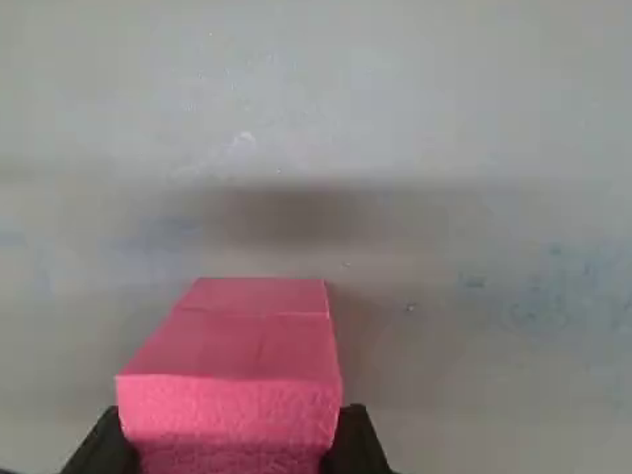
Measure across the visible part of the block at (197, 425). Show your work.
True span ≈ 5.1 cm
Endpoints: (123, 425), (335, 425)
Apparent span = 335 - 123 = 212 px
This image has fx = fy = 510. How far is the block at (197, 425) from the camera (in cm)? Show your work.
Distance = focal length × true span / apparent span = 510 × 5.1 / 212 = 12.3 cm
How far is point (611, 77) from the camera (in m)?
0.225
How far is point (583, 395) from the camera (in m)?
0.254
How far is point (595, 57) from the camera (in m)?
0.224
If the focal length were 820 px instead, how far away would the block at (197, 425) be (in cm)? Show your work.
Distance = focal length × true span / apparent span = 820 × 5.1 / 212 = 19.7 cm
